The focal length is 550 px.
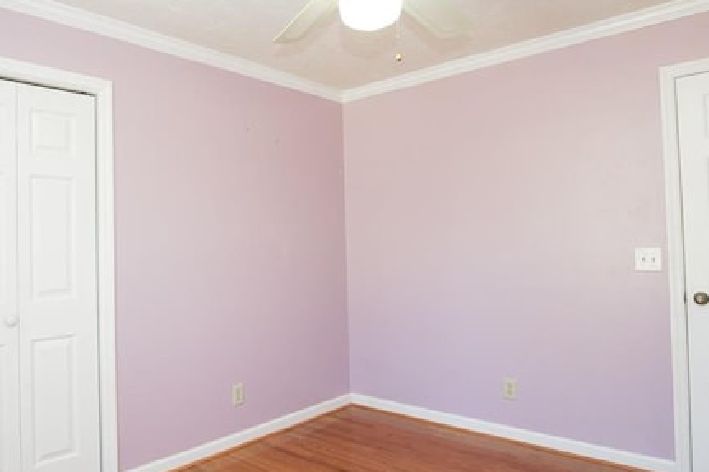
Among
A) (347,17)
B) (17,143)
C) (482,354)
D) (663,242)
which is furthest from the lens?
(482,354)

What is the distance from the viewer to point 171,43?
311 cm

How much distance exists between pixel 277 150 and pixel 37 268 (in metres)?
1.82

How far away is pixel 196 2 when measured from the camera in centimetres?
265

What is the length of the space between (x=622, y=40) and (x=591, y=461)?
241 cm

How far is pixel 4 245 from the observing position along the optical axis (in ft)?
7.87

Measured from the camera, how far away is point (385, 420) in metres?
4.00

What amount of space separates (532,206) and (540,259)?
13.2 inches

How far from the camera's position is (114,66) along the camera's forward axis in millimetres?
2853

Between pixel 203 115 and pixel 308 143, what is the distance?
990 mm

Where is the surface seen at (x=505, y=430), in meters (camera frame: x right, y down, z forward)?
(0.97, 1.26, 3.63)

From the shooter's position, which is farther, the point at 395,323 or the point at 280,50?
the point at 395,323

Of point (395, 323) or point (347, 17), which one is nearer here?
point (347, 17)

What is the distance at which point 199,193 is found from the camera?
327 centimetres

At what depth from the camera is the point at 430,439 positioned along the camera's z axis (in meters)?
3.61

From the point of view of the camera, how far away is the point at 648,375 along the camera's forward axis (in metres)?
3.18

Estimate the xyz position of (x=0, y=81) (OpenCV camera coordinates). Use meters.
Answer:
(-1.66, -0.73, 2.42)

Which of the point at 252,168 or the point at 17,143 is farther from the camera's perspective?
the point at 252,168

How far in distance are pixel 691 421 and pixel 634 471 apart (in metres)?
0.41

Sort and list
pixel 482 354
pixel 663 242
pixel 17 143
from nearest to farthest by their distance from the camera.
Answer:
pixel 17 143, pixel 663 242, pixel 482 354

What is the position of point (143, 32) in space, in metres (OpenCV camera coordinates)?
(-1.17, -1.13, 2.94)

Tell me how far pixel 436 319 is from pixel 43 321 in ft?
8.30

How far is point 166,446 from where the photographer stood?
302 cm
